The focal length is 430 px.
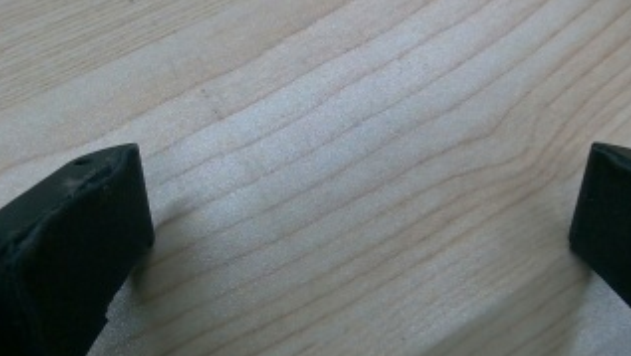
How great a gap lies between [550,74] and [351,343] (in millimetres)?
84

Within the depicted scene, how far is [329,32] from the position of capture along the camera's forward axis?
0.12 m

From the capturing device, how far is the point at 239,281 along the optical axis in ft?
0.30

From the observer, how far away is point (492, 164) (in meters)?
0.10

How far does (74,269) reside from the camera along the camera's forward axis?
6.6 cm

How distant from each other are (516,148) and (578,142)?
0.02m

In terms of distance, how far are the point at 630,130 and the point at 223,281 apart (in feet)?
0.34

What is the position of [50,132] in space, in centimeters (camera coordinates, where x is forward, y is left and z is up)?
(10.5, 6.4, 1.1)

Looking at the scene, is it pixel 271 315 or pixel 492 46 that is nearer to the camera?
pixel 271 315

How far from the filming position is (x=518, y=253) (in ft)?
0.30

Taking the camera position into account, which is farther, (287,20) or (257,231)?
(287,20)

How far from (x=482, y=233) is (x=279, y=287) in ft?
0.15

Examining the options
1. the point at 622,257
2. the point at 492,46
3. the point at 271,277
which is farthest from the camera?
the point at 492,46

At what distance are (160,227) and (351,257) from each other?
42mm

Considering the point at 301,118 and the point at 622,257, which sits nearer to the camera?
the point at 622,257

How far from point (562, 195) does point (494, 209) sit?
0.65 inches

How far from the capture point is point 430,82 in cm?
10.9

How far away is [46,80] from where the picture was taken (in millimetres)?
111

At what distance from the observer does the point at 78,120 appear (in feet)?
0.35

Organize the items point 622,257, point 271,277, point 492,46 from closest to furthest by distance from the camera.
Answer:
point 622,257, point 271,277, point 492,46

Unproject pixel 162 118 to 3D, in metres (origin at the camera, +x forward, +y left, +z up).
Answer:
(0.106, 0.037, 0.015)

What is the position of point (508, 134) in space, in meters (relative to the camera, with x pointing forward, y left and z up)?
(0.103, -0.047, 0.011)

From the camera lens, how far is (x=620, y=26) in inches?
4.50
